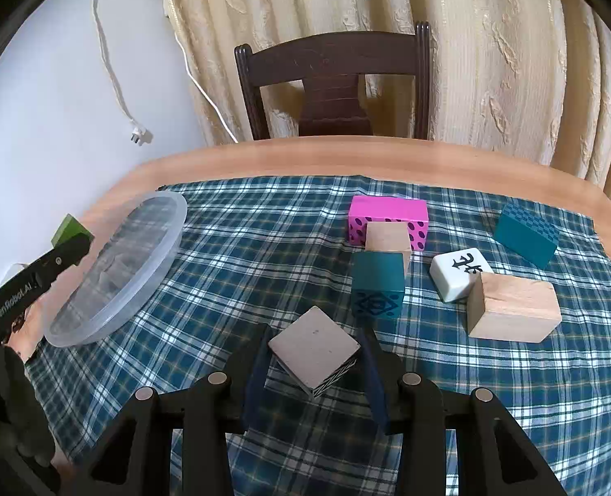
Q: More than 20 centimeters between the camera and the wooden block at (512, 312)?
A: No.
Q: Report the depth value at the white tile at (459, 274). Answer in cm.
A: 14 centimeters.
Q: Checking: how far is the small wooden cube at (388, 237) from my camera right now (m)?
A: 0.15 meters.
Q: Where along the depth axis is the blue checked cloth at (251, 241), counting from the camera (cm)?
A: 22 centimeters.
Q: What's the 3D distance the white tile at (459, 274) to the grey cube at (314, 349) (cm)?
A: 10 centimeters.
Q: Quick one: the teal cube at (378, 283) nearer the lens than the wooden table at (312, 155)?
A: Yes.
